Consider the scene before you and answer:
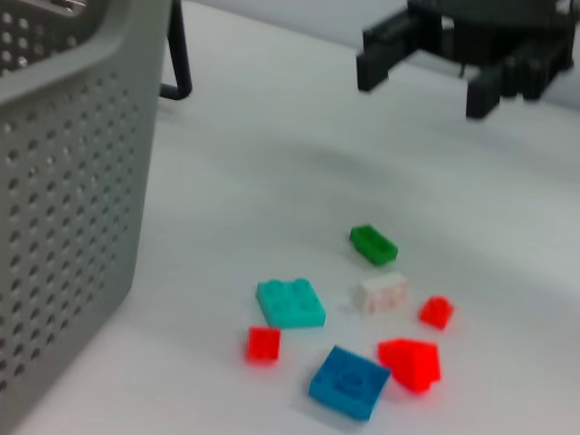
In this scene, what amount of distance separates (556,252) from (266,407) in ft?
0.910

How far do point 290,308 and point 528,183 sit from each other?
0.311m

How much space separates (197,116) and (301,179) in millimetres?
122

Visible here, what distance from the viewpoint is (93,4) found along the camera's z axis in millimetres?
342

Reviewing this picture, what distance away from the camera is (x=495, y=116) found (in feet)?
2.414

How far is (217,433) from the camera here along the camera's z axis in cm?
31.6

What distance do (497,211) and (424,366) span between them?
234 mm

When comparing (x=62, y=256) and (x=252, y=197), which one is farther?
(x=252, y=197)

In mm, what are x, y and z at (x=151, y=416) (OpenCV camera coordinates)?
(-61, 89, 317)

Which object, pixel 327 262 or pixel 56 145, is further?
pixel 327 262

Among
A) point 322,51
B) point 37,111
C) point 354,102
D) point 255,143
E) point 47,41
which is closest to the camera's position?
point 37,111

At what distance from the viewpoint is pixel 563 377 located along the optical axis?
0.392 meters

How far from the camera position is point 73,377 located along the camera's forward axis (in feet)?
1.079

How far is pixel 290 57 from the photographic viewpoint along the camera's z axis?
78.2 centimetres

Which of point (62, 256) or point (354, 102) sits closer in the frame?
point (62, 256)

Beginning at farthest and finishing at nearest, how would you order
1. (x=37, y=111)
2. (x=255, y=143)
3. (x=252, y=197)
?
(x=255, y=143)
(x=252, y=197)
(x=37, y=111)

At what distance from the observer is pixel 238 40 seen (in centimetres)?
80.2

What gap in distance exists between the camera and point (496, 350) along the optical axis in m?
0.401

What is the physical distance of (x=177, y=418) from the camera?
319mm

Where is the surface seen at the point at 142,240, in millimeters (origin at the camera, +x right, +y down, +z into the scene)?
(-89, 14, 432)

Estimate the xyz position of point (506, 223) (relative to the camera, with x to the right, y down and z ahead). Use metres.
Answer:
(0.164, 0.005, 0.537)

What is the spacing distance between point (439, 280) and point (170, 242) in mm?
172

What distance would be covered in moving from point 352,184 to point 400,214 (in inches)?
1.90
